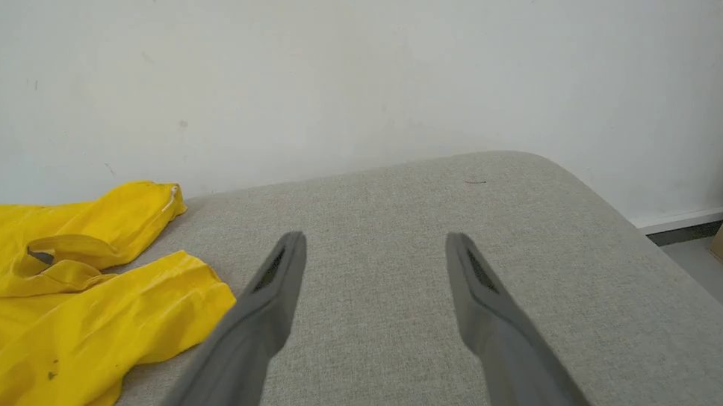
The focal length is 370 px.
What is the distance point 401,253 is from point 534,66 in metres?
0.355

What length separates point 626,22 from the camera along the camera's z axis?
1.489 feet

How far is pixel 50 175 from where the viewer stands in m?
0.518

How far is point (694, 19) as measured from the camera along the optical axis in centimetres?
45.7

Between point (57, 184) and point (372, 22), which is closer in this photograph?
point (372, 22)

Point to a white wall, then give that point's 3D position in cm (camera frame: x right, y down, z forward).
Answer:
[379,41], at (2.2, -19.8, 44.5)

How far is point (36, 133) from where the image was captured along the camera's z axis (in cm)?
48.0

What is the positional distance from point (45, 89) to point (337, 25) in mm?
362

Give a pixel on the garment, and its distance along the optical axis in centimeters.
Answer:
[14,316], 23.4 centimeters

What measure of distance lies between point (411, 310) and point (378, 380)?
0.171 feet

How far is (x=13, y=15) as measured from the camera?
396 millimetres

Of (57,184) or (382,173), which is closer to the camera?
(382,173)

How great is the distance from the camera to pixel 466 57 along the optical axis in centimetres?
46.5

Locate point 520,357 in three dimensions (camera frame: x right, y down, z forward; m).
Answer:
(0.029, 0.029, 0.067)

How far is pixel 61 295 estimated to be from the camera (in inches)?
10.10

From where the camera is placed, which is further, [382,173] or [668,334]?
[382,173]

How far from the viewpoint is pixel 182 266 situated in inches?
10.20

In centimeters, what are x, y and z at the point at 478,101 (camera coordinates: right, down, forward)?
(16.2, -14.1, 50.3)

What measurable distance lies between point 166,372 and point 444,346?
16.4 cm
